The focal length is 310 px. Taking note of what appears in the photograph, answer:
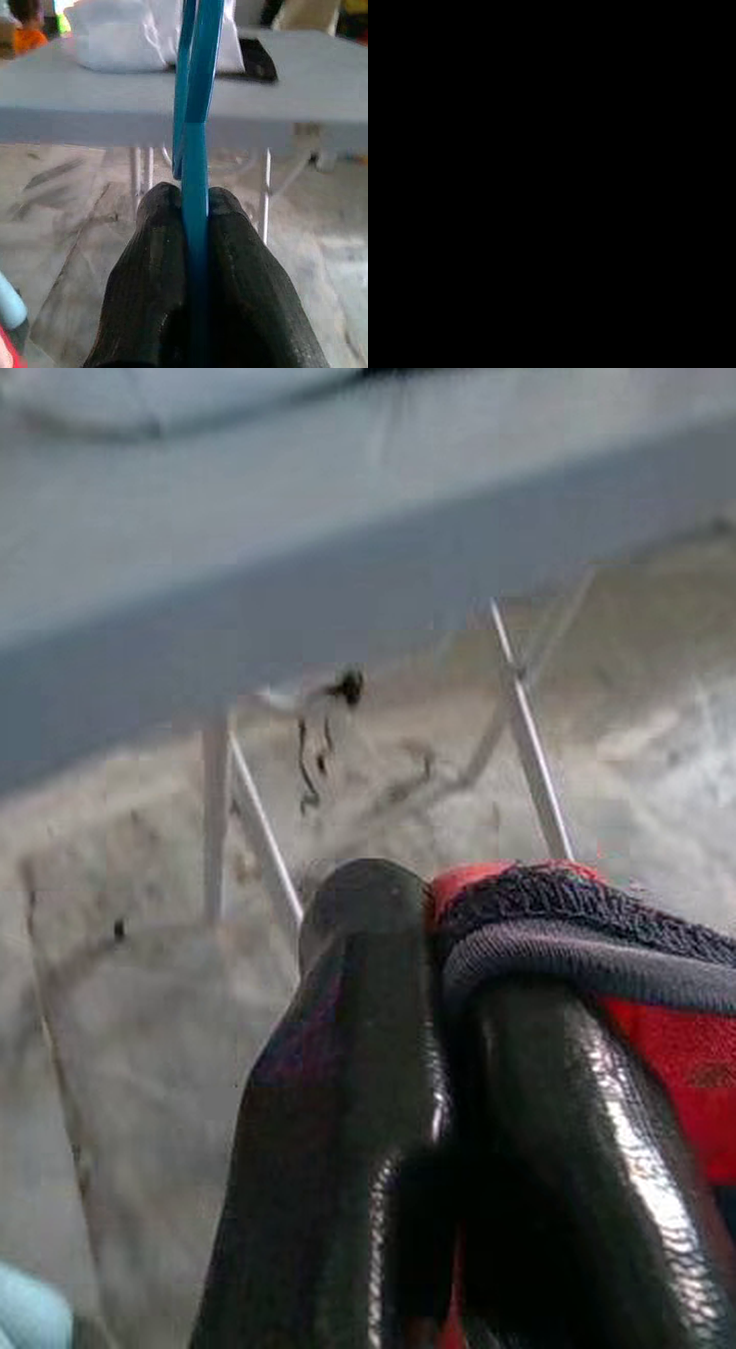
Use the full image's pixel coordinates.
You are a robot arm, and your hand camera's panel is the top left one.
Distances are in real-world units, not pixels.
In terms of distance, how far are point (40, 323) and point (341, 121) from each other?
868 millimetres

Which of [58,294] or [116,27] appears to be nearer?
[116,27]

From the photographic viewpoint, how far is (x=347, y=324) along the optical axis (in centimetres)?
90.4

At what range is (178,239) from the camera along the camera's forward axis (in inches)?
2.61

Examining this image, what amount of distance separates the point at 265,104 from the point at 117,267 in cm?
31.7

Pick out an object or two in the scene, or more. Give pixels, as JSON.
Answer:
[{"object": "thin blue hanger", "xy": [195, 100]}]

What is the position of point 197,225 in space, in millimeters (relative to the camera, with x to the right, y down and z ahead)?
(3, 9, 72)

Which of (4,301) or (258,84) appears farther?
(4,301)

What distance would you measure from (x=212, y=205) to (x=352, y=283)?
1124mm

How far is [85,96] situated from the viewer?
31.3cm

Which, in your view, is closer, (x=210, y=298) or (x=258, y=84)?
(x=210, y=298)

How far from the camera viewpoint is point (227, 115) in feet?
1.052

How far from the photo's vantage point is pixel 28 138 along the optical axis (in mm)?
307

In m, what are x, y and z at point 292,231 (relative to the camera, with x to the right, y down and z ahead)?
(0.406, 0.180, 1.196)

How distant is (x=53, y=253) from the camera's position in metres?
1.008

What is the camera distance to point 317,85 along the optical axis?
0.420m

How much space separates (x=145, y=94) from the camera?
332mm

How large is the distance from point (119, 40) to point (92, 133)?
0.160 m
